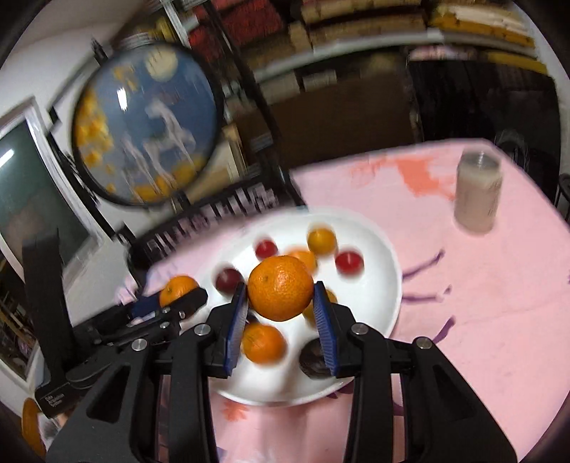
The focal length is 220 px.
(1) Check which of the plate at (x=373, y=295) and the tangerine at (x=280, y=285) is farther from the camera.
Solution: The plate
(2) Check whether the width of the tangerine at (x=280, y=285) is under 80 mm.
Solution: Yes
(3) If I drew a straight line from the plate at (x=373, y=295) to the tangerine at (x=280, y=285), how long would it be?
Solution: 131 mm
